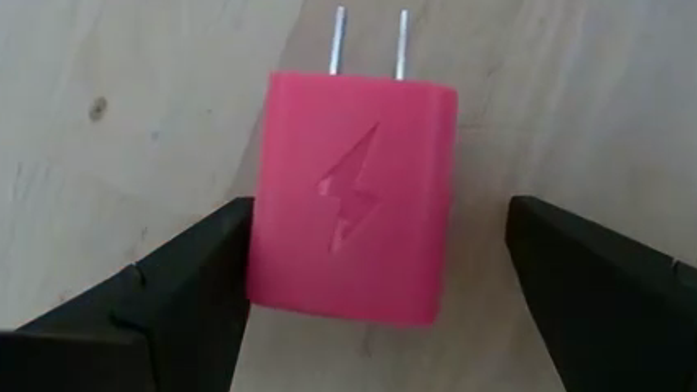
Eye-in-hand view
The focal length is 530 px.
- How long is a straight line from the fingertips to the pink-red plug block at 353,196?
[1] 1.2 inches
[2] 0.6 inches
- 1
